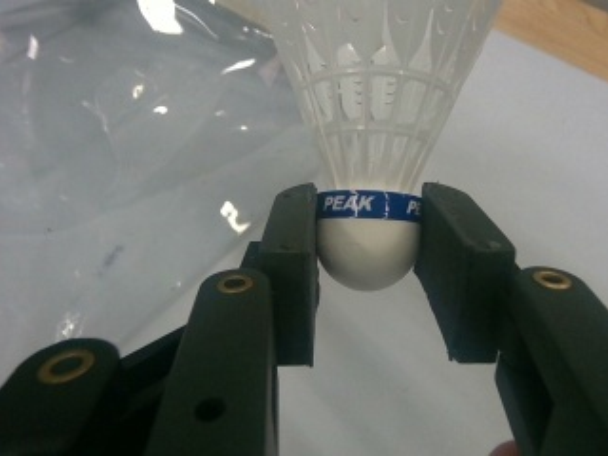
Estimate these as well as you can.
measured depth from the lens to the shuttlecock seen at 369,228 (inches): 4
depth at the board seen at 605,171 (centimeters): 19
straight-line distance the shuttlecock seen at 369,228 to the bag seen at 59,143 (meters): 0.20
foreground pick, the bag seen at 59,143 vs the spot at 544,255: spot at 544,255
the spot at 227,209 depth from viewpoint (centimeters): 20
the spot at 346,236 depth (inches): 4
